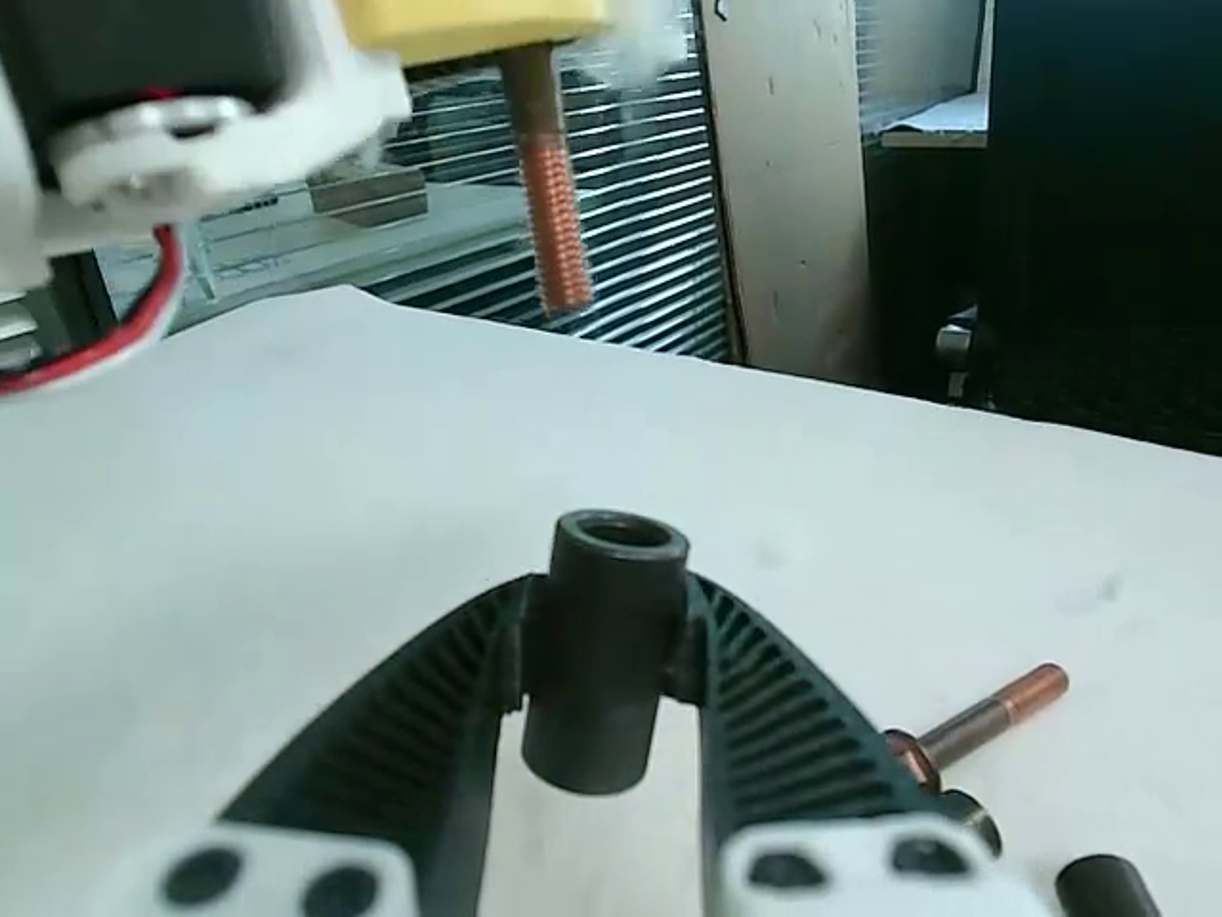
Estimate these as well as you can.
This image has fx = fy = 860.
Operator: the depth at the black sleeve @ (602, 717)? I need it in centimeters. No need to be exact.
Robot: approximately 12 cm
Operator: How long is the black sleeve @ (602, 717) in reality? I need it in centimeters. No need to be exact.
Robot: approximately 4 cm
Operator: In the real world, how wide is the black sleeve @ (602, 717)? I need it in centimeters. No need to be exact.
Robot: approximately 2 cm
